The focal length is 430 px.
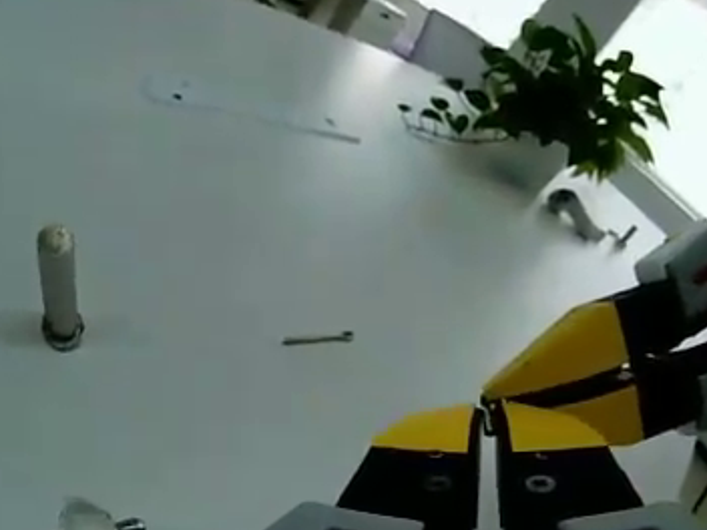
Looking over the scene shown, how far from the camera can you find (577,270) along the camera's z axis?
61.1 cm

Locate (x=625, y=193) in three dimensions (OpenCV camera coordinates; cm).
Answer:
(150.6, -38.8, 200.4)

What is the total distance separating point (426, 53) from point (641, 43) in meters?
1.580

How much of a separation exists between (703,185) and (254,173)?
2.382m

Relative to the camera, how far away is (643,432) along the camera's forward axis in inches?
4.19

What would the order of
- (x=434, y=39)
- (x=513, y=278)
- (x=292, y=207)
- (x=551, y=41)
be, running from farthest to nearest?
(x=434, y=39) → (x=551, y=41) → (x=513, y=278) → (x=292, y=207)

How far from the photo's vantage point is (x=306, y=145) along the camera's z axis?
0.473 metres

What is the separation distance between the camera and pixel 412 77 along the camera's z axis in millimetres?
1051

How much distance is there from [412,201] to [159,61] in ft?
1.196

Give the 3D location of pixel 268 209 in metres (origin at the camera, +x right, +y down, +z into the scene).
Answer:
(-0.074, -0.045, 0.356)

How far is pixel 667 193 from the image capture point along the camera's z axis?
180.8 centimetres

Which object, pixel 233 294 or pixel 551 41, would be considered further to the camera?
pixel 551 41

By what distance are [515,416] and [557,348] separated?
2.7 centimetres

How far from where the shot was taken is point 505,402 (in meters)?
0.115

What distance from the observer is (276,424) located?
0.222m

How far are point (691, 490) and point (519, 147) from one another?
193.5 centimetres

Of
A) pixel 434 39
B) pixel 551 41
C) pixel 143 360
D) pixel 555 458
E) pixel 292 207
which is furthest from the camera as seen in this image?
pixel 434 39

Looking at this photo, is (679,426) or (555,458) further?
(679,426)

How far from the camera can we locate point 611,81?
0.661 m

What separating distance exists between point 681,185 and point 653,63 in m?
0.792

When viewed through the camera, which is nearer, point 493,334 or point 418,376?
point 418,376

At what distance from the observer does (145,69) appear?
411mm

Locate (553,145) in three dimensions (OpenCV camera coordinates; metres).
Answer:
(0.386, -0.235, 0.745)
